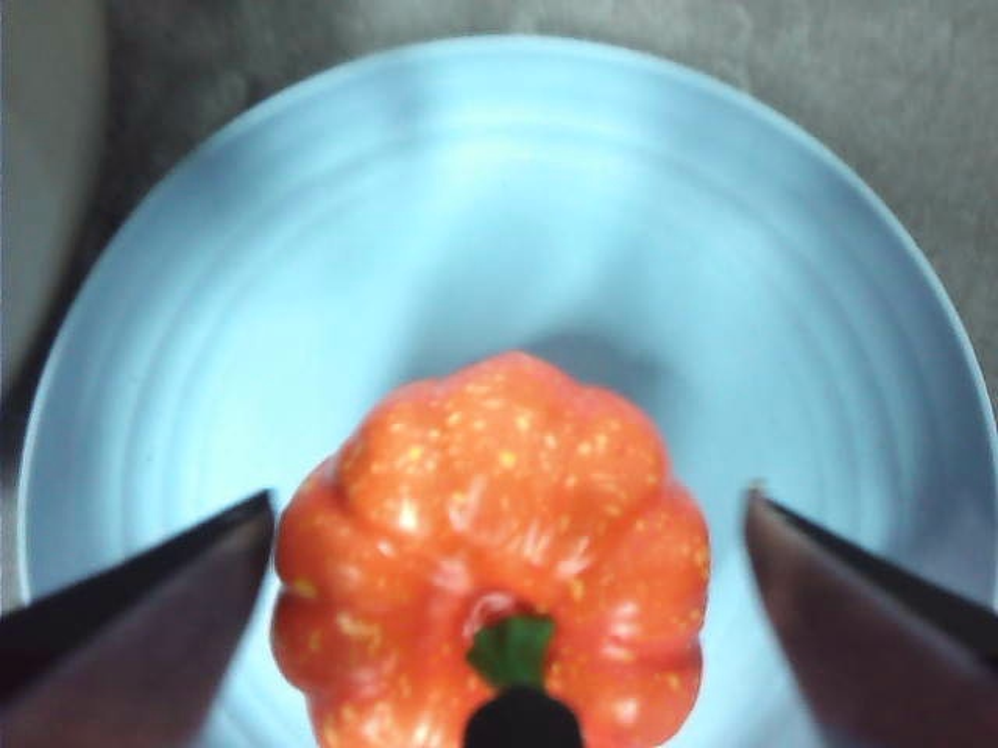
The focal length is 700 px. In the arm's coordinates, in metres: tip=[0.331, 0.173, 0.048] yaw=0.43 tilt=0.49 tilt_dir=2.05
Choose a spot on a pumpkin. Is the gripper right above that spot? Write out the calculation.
Pumpkin: pixel (499, 561)
Where the gripper would land: (510, 507)
Error right in the picture ~ -0.001 m
Error up in the picture ~ -0.007 m
Picture right, in the arm's axes = (cos(yaw), sin(yaw)) = (cos(0.43), sin(0.43)) = (0.909, 0.417)
Picture up, in the arm's axes = (-sin(yaw), cos(yaw)) = (-0.417, 0.909)
Move = error right * picture right + error up * picture up = -0.001 * (0.909, 0.417) + (-0.007) * (-0.417, 0.909) = (0.002, -0.007) m
Goal = tip + move = (0.331, 0.173) + (0.002, -0.007) = (0.333, 0.166) m
Distance to move = sqrt(0.002**2 + (-0.007)**2) = 0.007 m
Lined up (within 0.02 m)? 0.007 < 0.02, so yes
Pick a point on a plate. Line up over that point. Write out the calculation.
Plate: pixel (499, 203)
Where the gripper would land: (510, 507)
Error right in the picture ~ -0.005 m
Error up in the picture ~ 0.071 m
Picture right, in the arm's axes = (cos(yaw), sin(yaw)) = (cos(0.43), sin(0.43)) = (0.909, 0.417)
Picture up, in the arm's axes = (-sin(yaw), cos(yaw)) = (-0.417, 0.909)
Move = error right * picture right + error up * picture up = -0.005 * (0.909, 0.417) + 0.071 * (-0.417, 0.909) = (-0.034, 0.062) m
Goal = tip + move = (0.331, 0.173) + (-0.034, 0.062) = (0.297, 0.235) m
Distance to move = sqrt((-0.034)**2 + 0.062**2) = 0.071 m
Lined up to begin with (within 0.02 m)? 0.071 >= 0.02, so no
